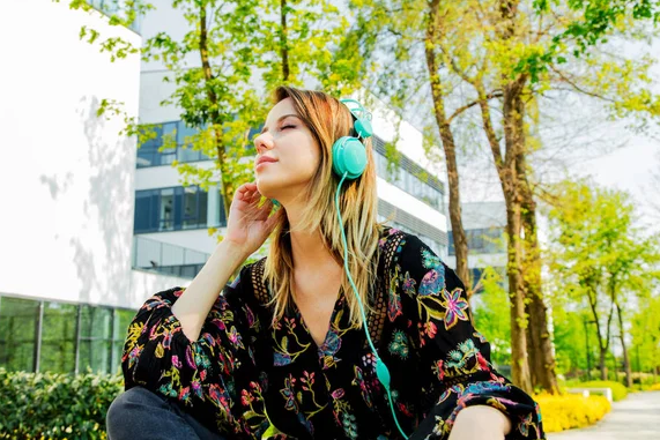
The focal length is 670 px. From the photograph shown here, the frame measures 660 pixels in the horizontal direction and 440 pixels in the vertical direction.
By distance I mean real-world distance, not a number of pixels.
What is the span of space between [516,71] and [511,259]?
7.69 meters

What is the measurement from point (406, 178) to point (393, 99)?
16.1 metres

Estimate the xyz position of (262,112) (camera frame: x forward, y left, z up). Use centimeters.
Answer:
(1007, 101, 162)

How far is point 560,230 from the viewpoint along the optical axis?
24253mm

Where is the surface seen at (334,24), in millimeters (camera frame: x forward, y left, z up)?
(10397, -72, 3039)

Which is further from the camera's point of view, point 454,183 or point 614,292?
point 614,292

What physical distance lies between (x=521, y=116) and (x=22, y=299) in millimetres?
12186

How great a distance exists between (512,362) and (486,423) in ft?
42.2

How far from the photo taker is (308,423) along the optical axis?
87.0 inches

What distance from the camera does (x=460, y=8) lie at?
1325 cm

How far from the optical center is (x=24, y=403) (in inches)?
261

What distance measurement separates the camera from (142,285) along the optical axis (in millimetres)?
20370

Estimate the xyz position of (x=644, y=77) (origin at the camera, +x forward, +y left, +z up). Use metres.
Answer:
(11.82, -5.54, 2.50)

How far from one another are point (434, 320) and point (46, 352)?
647 inches

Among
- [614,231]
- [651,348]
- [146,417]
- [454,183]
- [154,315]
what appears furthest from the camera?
[651,348]

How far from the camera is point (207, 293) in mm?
2219

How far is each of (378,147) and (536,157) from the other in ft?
34.5

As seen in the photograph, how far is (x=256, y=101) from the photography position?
33.8 ft

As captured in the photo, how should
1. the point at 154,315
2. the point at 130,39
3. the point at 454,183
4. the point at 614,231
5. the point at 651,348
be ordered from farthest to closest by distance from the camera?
the point at 651,348 > the point at 614,231 > the point at 130,39 > the point at 454,183 > the point at 154,315

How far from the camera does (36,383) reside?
6988 millimetres

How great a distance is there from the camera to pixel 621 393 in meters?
27.2

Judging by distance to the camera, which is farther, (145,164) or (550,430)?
(145,164)

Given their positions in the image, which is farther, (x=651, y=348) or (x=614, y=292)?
(x=651, y=348)
